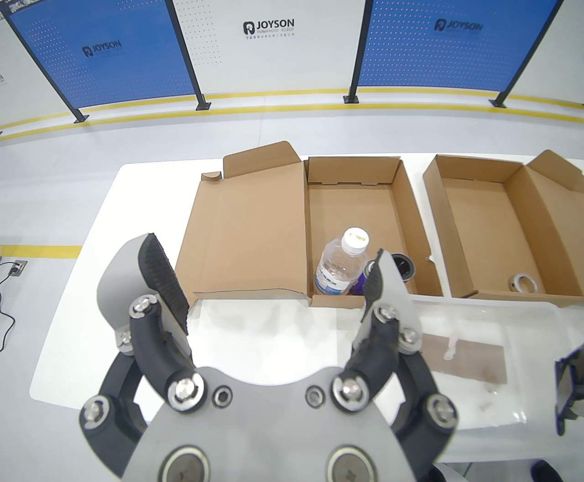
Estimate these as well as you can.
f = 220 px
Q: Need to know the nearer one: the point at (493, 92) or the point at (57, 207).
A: The point at (57, 207) is closer.
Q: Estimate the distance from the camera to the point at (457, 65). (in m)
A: Approximately 1.79 m.
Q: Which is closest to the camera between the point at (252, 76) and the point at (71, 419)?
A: The point at (71, 419) is the nearer one.
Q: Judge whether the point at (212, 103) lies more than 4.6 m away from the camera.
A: No.
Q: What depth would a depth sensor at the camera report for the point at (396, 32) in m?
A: It's 1.62 m away.
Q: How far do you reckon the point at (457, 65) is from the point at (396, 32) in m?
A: They're about 0.70 m apart.
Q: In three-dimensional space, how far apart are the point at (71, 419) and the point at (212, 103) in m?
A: About 2.68 m apart.
